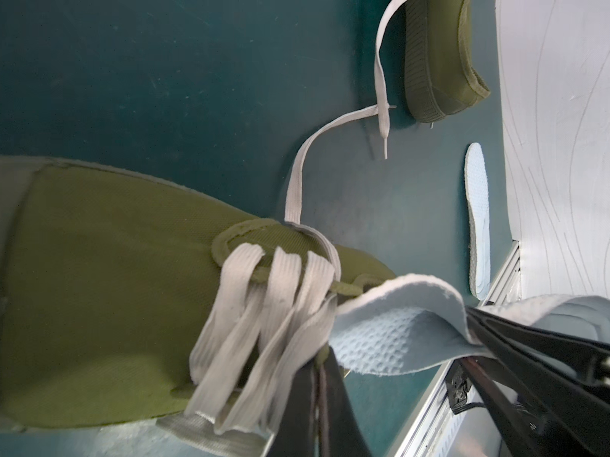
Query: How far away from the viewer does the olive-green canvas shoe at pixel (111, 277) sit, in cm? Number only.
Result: 10.7
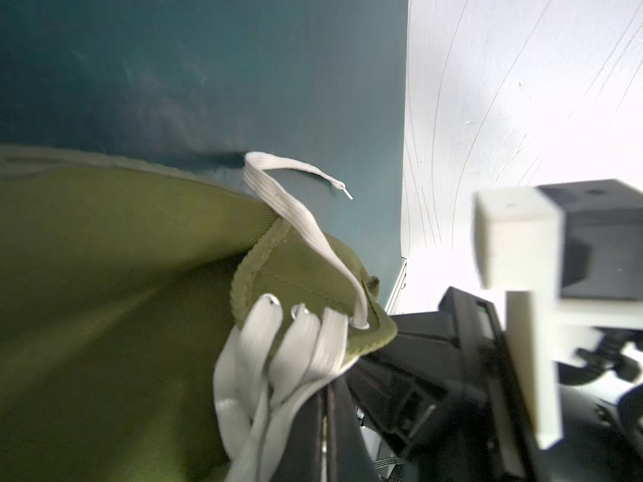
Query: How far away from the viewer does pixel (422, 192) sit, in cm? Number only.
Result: 53.7
